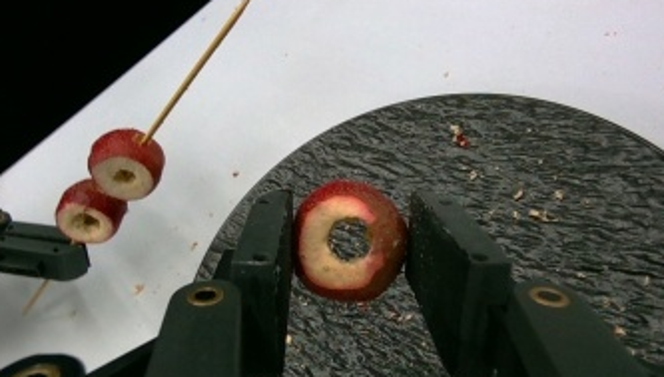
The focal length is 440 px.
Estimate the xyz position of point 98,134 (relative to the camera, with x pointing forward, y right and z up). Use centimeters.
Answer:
(39.8, -21.9, 5.1)

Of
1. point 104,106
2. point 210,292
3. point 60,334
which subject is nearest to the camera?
point 210,292

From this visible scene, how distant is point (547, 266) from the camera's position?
6.44 inches

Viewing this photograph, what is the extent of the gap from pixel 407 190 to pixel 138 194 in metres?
0.12

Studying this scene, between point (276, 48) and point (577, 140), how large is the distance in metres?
0.26

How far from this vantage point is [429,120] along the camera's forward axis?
21.8 cm

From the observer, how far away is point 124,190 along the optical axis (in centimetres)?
19.1

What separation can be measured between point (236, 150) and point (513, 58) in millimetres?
183

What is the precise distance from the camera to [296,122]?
29.2 centimetres

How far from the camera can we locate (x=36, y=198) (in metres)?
0.37

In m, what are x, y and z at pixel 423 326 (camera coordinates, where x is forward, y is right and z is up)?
(0.169, 0.035, -0.054)

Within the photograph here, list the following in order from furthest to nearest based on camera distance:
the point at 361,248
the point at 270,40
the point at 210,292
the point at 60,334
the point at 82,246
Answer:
the point at 270,40 > the point at 60,334 > the point at 82,246 > the point at 361,248 > the point at 210,292

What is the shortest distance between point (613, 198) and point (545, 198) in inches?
0.90

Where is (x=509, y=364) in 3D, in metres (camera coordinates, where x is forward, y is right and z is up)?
(0.068, 0.027, -0.027)

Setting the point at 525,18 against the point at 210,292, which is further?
the point at 525,18

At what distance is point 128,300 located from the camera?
251 mm

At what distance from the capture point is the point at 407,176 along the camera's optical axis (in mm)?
211

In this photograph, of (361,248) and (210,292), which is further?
(361,248)

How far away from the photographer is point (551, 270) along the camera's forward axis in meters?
0.16

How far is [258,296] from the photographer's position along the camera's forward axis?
7.1 centimetres

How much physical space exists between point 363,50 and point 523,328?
0.907 ft

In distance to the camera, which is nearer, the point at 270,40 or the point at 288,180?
the point at 288,180

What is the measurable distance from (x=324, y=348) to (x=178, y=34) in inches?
16.28
